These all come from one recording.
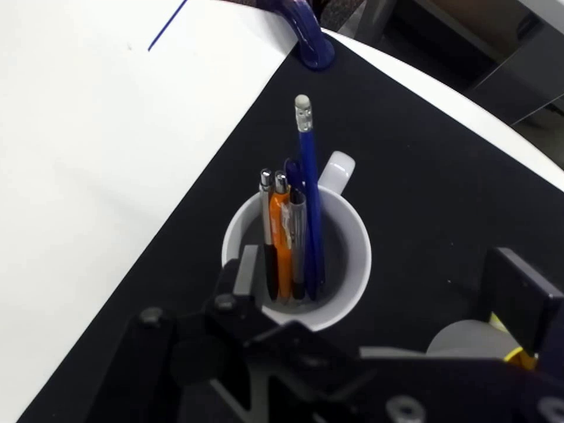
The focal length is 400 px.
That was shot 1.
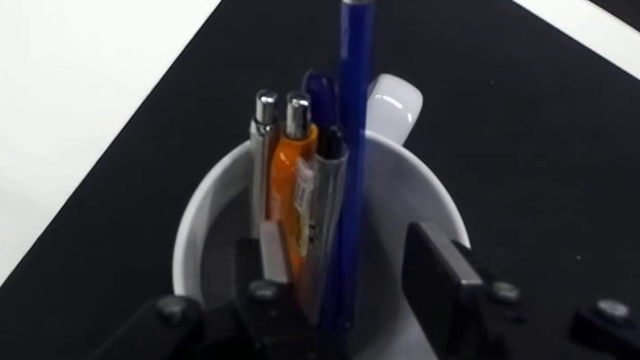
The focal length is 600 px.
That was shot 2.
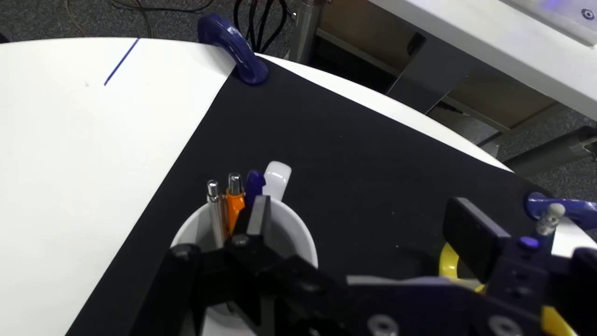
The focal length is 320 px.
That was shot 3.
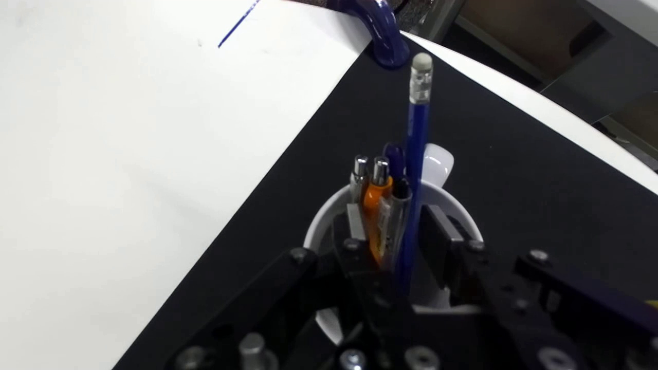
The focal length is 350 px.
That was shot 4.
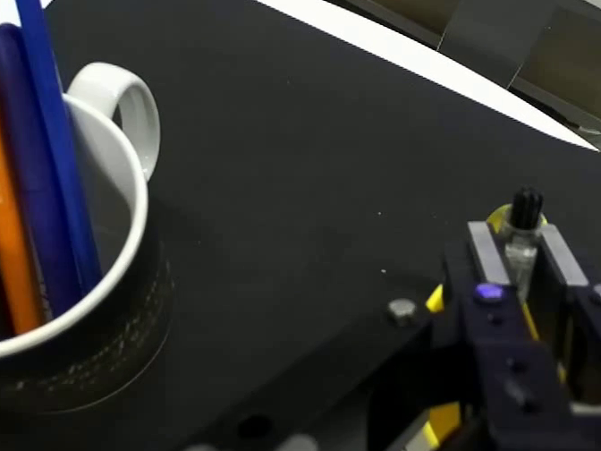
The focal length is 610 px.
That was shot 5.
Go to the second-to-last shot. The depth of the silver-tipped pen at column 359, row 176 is one hundred sixty-two millimetres.
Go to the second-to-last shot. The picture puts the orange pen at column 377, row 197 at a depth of one hundred fifty-nine millimetres.
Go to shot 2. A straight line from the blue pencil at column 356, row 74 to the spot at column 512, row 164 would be one hundred sixty-three millimetres long.
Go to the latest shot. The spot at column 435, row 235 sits three hundred twelve millimetres from the camera.
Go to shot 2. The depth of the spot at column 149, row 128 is two hundred seventy-four millimetres.
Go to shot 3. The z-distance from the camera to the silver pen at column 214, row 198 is one hundred eighty-two millimetres.
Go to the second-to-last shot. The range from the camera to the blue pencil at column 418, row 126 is one hundred forty-five millimetres.
